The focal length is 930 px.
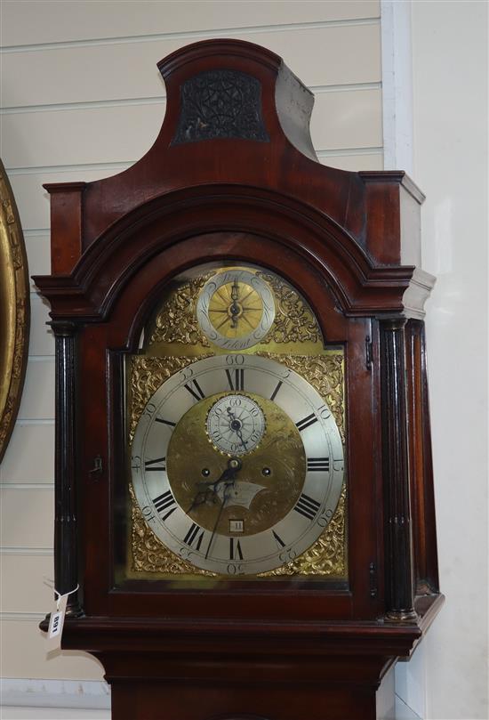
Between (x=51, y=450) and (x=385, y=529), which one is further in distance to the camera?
(x=51, y=450)

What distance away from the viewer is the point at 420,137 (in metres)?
1.59

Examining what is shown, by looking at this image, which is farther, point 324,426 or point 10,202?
point 10,202

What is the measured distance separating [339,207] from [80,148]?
0.64 metres

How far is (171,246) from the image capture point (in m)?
1.33

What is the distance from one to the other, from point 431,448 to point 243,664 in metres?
0.48

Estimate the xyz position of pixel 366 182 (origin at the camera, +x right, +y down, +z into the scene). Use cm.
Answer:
(17, -24, 126)

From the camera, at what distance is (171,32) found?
1.69 metres

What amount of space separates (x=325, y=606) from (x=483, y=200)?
73 cm

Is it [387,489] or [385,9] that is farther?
[385,9]

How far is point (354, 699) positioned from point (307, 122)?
34.5 inches

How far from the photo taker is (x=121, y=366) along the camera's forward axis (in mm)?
1353

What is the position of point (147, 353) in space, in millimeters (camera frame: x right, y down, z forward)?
(-142, -9, 1349)

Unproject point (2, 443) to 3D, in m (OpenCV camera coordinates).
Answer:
(-0.44, 0.15, 1.67)

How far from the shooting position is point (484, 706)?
5.08 ft

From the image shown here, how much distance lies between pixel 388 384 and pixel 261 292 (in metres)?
0.22

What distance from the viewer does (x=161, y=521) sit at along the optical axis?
133 cm

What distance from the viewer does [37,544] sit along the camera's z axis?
1.69m

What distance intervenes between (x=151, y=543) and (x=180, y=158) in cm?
55

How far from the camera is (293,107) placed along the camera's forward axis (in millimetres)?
1396

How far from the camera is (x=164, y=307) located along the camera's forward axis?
53.0 inches
